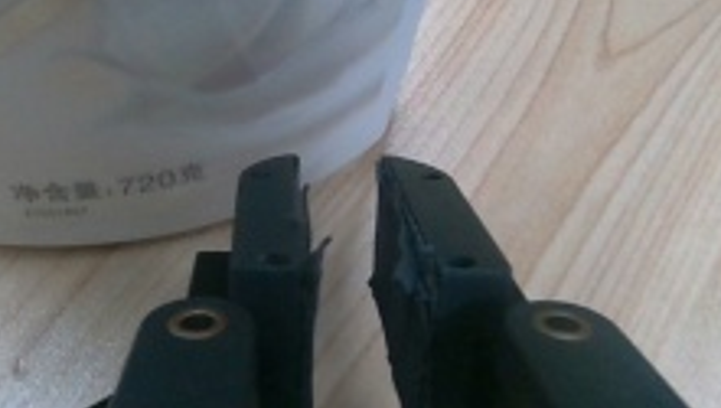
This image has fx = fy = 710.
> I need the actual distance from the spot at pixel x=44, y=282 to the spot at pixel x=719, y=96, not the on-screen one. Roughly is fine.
Somewhere around 15 centimetres.
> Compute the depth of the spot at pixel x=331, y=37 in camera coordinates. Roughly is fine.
Somewhere near 10 centimetres.
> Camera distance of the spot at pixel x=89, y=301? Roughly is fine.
Maybe 12 centimetres.
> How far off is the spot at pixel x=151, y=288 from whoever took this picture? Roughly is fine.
I'd say 12 centimetres.
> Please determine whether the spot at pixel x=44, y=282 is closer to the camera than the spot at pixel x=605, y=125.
Yes.
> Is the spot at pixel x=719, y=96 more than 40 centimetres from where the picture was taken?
No.
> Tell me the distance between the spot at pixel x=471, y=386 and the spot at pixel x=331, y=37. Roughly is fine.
I get 5 centimetres.
